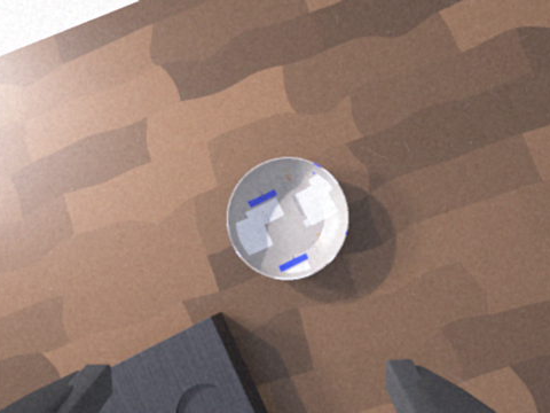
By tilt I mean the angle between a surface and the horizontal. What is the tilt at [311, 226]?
0°.

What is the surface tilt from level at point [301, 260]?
30°.

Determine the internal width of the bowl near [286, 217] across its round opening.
4 in.

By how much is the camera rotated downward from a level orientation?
80°.

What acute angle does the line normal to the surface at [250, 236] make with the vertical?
29°.

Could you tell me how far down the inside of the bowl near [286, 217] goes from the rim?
1 in.

